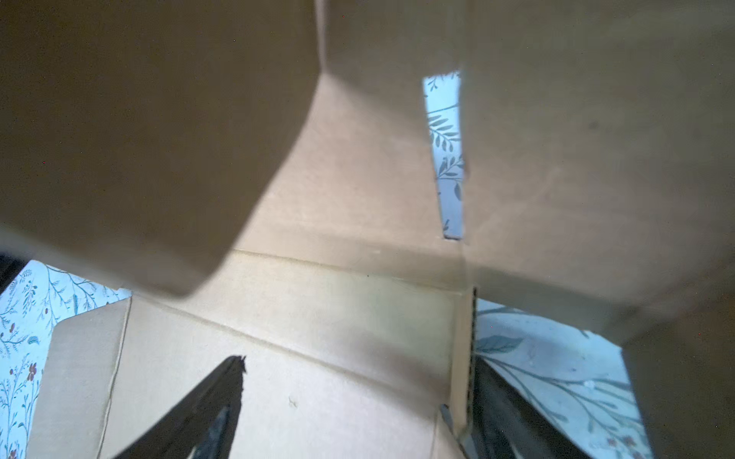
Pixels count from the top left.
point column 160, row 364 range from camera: 22.1cm.
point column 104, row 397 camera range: 23.7cm.
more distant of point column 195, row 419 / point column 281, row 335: Point column 281, row 335.
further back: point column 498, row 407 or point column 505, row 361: Point column 505, row 361.
